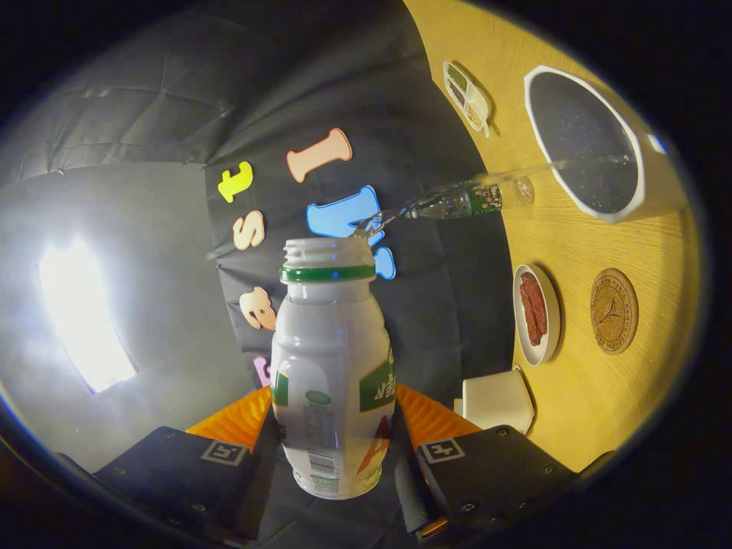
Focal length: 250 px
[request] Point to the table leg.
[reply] no table leg in this image
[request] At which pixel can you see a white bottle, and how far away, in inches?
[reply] (331, 366), 3.3 inches
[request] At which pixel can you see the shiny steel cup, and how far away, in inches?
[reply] not in frame
